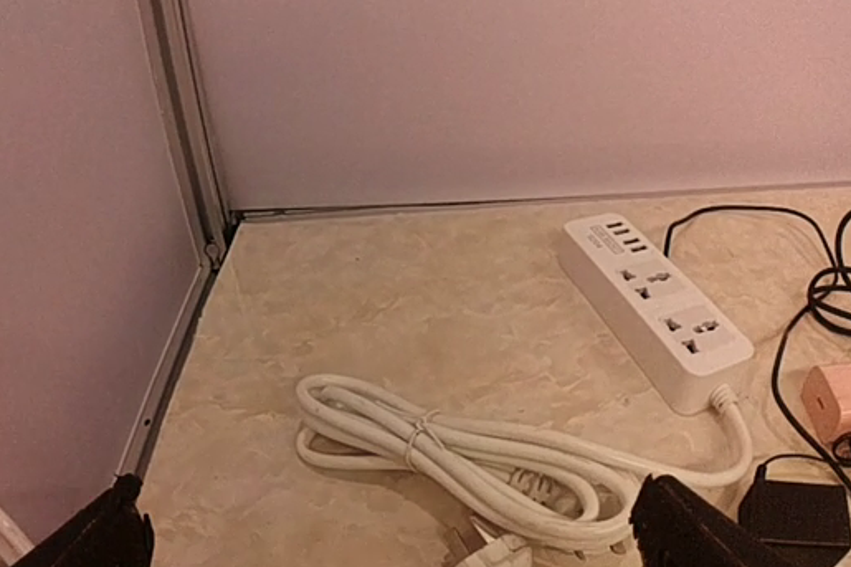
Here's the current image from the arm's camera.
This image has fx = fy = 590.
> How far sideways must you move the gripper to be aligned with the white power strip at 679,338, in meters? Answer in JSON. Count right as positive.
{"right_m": 0.159}
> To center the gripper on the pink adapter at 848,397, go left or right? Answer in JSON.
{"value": "right"}
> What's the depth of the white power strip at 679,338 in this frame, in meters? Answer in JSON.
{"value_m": 0.281}
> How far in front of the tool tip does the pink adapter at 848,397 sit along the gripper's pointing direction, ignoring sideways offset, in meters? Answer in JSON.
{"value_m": 0.102}
